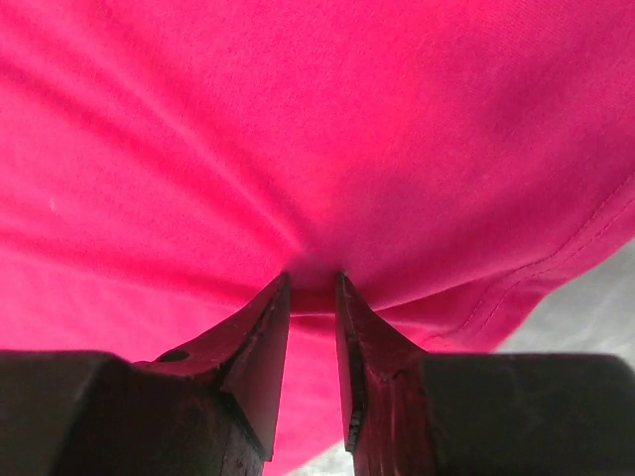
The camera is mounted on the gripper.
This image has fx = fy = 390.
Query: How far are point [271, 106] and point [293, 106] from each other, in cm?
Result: 0.6 cm
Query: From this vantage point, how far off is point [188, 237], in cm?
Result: 14.0 cm
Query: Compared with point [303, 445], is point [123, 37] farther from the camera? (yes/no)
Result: No
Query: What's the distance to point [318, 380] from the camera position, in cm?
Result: 19.2 cm
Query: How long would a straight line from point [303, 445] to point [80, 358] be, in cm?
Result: 22.8 cm
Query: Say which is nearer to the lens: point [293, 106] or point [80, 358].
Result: Point [80, 358]
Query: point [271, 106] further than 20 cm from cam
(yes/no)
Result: No
